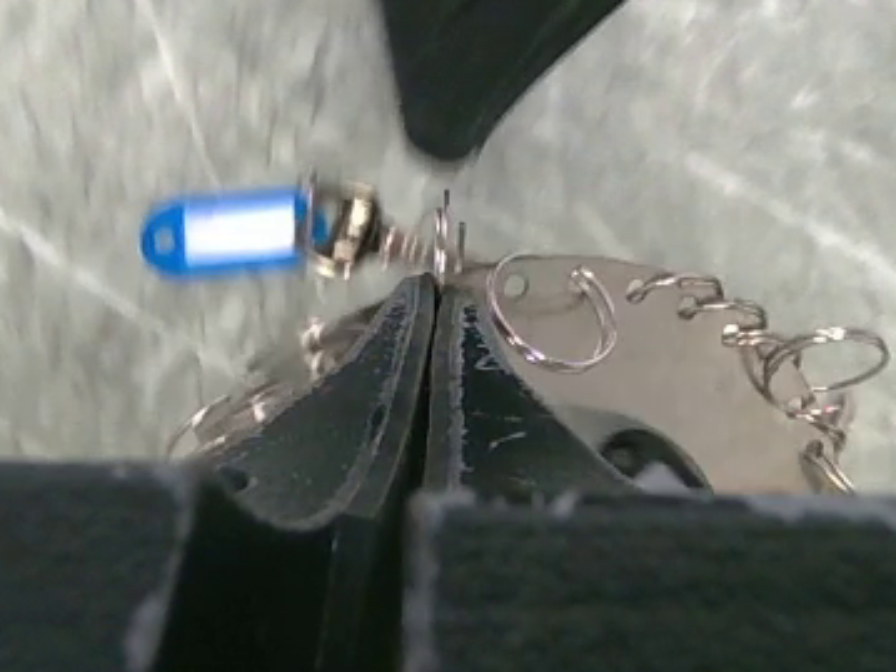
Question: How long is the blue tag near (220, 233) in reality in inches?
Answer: Approx. 1.6 inches

